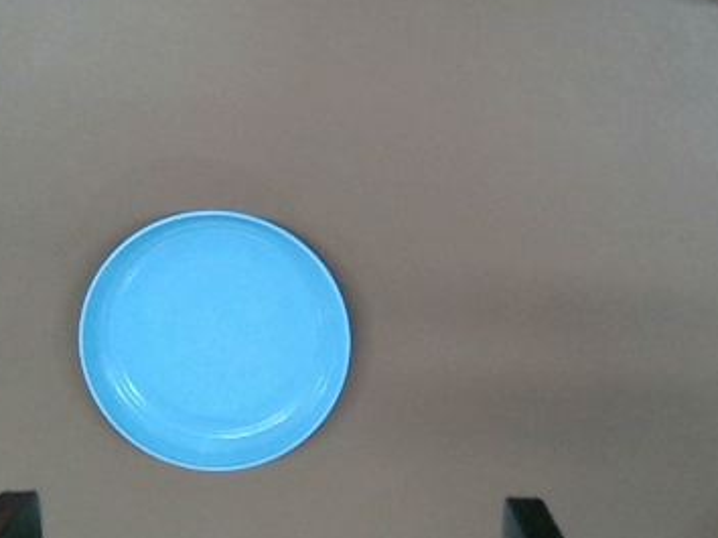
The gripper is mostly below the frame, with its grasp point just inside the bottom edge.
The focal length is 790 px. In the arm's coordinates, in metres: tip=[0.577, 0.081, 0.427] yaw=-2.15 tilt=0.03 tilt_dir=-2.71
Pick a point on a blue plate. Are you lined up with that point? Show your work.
Blue plate: at (216, 319)
Where the gripper would land: (297, 235)
Gap right in the image ≈ -0.063 m
Gap up in the image ≈ -0.063 m
Image right, in the arm's axes = (cos(yaw), sin(yaw)) = (cos(-2.15), sin(-2.15)) = (-0.547, -0.837)
Image up, in the arm's axes = (-sin(yaw), cos(yaw)) = (0.837, -0.547)
Move = gap right * image right + gap up * image up = -0.063 * (-0.547, -0.837) + (-0.063) * (0.837, -0.547) = (-0.018, 0.087) m
Target = tip + move = (0.577, 0.081) + (-0.018, 0.087) = (0.559, 0.168) m
Distance to move = sqrt((-0.018)^2 + 0.087^2) = 0.089 m
Lined up (within 0.02 m)? 0.089 >= 0.02, so no
